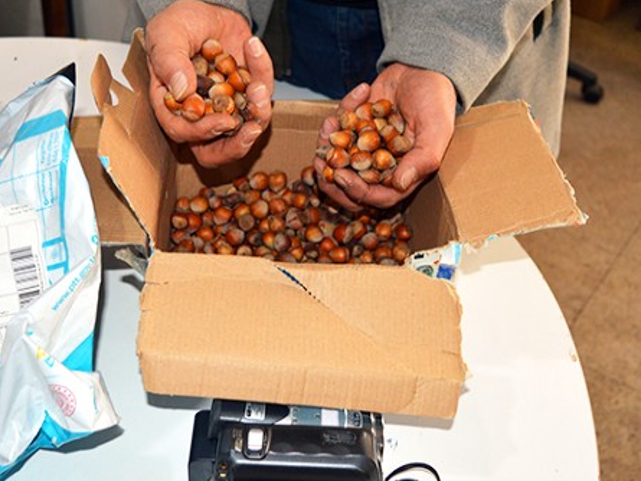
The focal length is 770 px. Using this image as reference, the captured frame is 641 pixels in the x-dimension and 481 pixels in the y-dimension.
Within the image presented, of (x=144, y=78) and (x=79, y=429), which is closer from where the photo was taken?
(x=79, y=429)

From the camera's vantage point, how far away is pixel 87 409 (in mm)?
670

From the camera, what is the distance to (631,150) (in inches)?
97.6

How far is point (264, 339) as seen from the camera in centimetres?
66

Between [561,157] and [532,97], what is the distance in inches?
54.7

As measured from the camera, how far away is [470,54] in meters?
0.92

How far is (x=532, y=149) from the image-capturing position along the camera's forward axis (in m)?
0.82

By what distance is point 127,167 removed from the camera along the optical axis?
30.1 inches

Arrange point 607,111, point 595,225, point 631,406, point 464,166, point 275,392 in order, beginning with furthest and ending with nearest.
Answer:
point 607,111
point 595,225
point 631,406
point 464,166
point 275,392

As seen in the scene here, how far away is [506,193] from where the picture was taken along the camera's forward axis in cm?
79

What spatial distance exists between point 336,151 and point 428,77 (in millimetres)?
140

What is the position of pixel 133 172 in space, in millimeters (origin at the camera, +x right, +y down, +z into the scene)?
(-192, -70, 778)

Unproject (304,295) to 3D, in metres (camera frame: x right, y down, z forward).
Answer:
(-0.01, 0.05, 0.70)

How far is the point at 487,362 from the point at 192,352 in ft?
1.30

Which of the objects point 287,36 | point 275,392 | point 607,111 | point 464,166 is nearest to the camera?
point 275,392

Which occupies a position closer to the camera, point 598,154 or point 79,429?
point 79,429

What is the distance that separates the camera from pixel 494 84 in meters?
1.08

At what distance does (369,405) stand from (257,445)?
0.11 metres

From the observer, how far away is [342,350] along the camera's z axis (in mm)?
657

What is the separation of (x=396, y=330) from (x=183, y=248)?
1.32 feet

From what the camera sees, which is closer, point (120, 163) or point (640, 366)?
point (120, 163)

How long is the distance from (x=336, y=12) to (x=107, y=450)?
73 centimetres

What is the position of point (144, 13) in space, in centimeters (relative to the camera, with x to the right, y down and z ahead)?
(-24, -31, 103)
